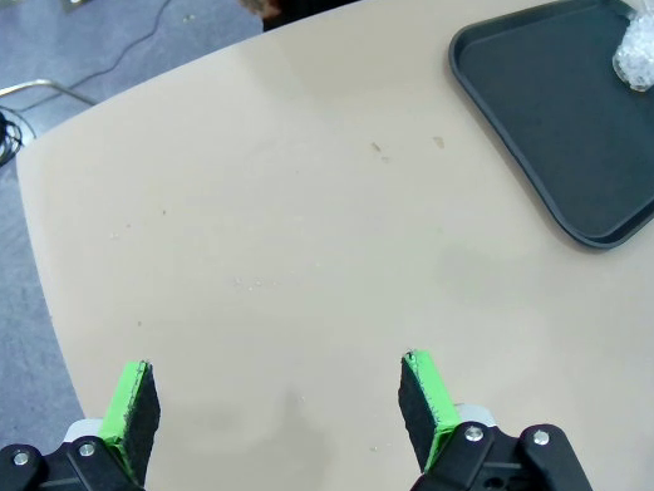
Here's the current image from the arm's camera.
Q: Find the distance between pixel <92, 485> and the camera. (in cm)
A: around 7.6 cm
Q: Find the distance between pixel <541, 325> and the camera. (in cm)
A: around 35.4 cm
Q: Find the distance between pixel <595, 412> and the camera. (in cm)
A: around 33.0 cm
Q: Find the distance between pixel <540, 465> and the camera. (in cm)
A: around 8.4 cm
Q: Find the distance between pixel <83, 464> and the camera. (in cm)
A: around 8.1 cm
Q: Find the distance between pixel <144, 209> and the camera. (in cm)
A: around 37.9 cm
